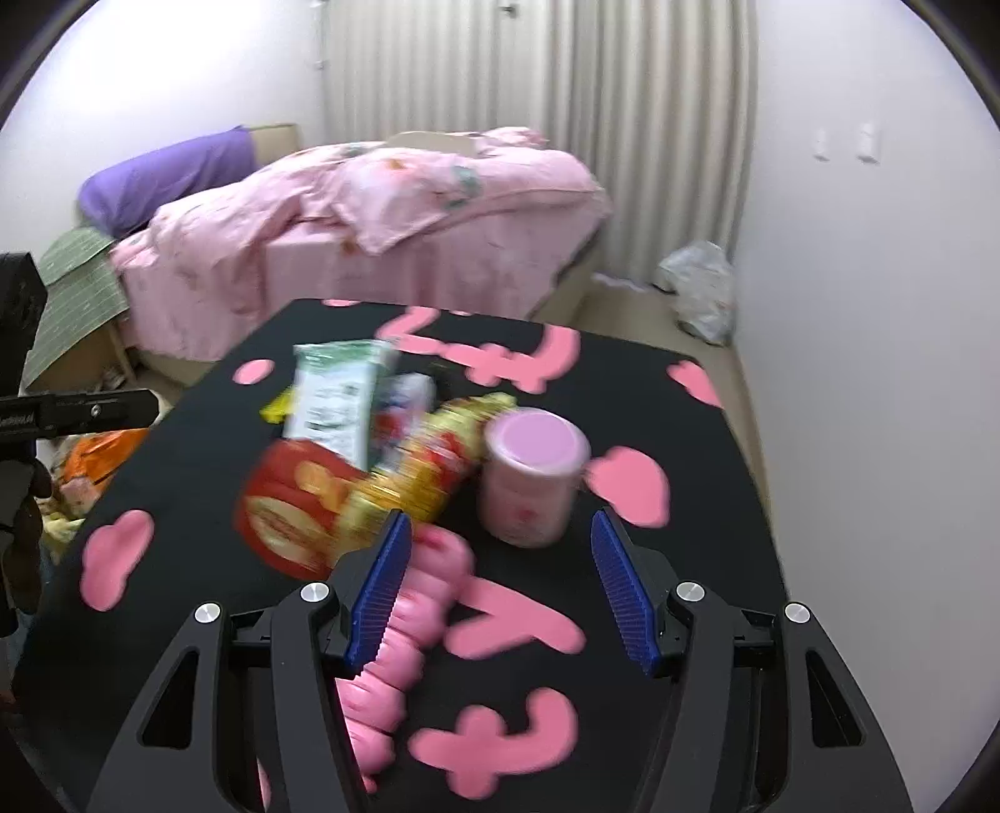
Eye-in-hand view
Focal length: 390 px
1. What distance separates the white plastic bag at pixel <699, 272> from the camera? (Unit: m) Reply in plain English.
The camera sees the white plastic bag at pixel <699, 272> at a depth of 1.451 m.
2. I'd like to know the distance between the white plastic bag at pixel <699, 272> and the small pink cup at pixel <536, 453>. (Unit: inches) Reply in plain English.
distance from the white plastic bag at pixel <699, 272> to the small pink cup at pixel <536, 453> is roughly 65.4 in
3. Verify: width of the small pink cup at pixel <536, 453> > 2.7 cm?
yes
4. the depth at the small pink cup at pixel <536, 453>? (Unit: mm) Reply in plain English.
Looking through the camera, the small pink cup at pixel <536, 453> is about 192 mm away.
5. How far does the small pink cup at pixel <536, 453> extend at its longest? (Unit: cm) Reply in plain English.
The span of the small pink cup at pixel <536, 453> along its longest direction is 7.9 cm.
